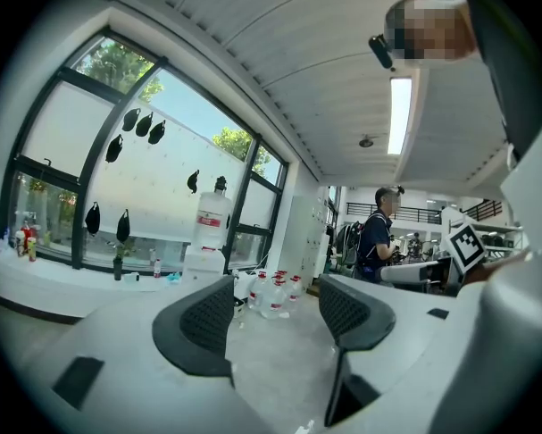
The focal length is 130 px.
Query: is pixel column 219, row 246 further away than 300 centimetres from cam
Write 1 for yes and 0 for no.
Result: 0
